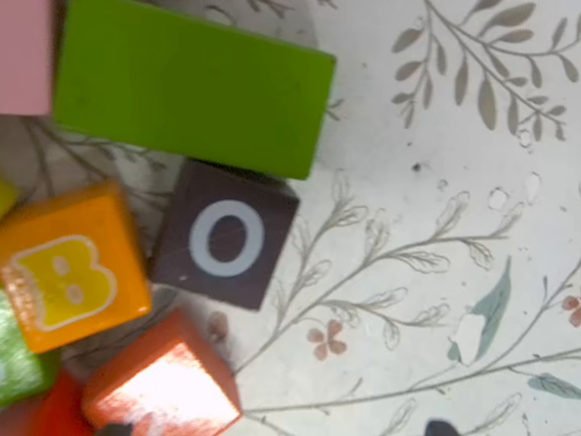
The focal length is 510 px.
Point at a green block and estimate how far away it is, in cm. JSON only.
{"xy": [204, 90], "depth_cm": 11.8}
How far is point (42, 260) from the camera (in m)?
0.113
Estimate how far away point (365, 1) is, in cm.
13.8
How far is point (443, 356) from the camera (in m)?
0.166
